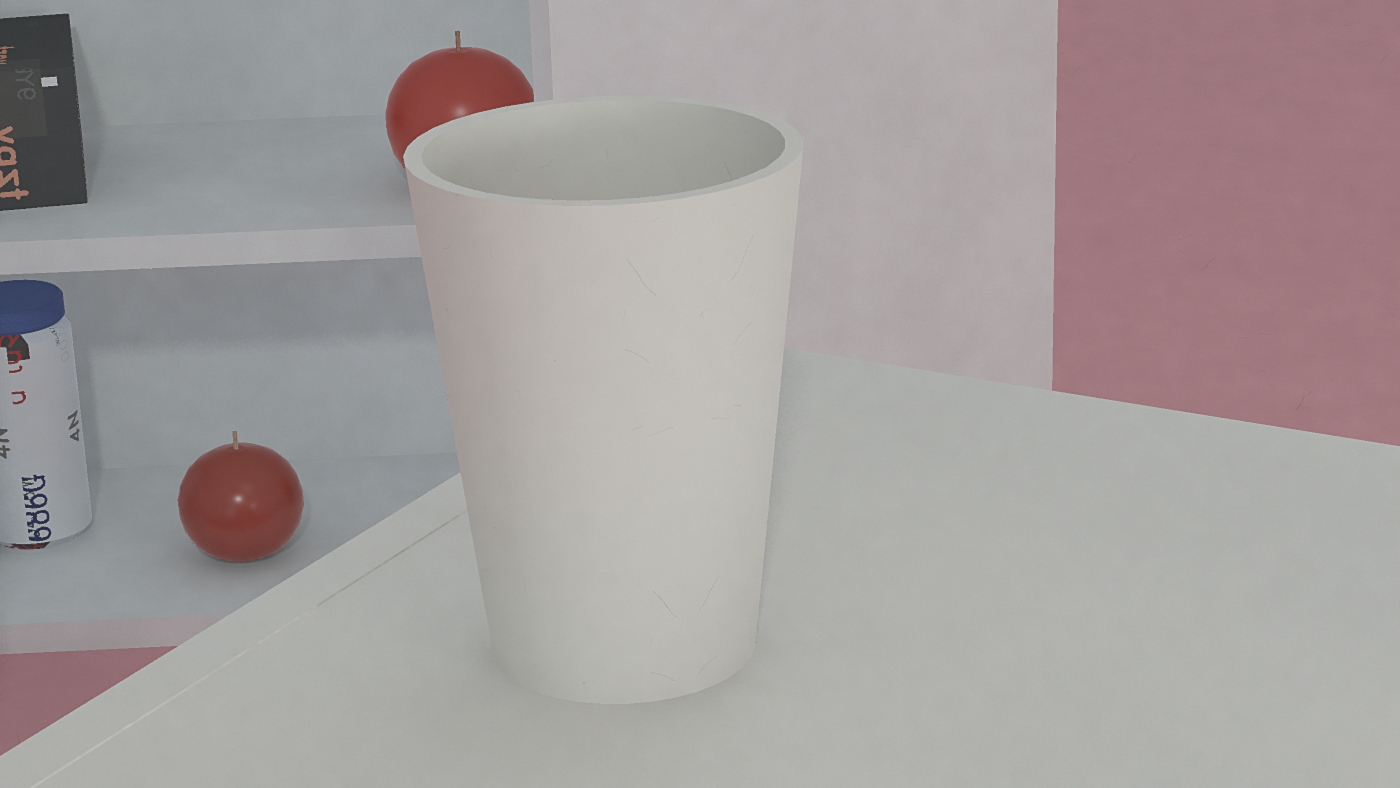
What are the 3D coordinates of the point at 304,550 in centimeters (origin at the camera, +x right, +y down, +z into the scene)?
(-22.0, 8.7, 163.1)

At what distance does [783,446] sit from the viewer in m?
0.61

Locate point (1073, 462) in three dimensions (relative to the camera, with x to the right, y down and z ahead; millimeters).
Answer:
(76, 14, 597)

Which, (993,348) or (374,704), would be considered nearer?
(374,704)

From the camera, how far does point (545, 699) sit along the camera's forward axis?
503 mm

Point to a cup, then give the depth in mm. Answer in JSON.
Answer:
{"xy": [613, 376], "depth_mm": 472}

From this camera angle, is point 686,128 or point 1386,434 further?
point 1386,434

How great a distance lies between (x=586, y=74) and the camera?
4.165 feet

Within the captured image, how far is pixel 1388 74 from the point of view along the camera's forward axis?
8.510 feet

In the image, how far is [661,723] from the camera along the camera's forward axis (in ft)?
1.62

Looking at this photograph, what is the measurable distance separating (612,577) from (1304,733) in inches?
4.61

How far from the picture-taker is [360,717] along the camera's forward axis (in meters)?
0.50

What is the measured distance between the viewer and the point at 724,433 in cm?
48.5

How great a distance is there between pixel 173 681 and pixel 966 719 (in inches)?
5.44

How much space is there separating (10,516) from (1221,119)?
121.3cm

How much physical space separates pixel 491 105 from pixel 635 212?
1.05 metres

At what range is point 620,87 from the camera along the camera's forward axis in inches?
50.53

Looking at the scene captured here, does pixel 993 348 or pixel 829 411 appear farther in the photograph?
pixel 993 348
